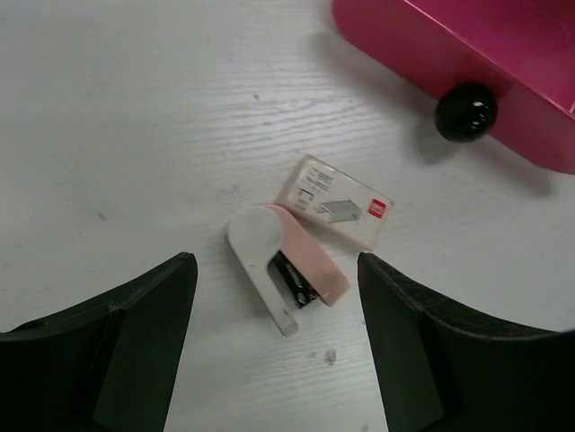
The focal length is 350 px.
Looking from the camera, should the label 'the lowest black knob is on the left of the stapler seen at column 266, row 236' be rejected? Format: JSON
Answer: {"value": "yes"}
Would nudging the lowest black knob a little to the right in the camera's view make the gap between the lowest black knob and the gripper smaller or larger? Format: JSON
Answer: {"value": "larger"}
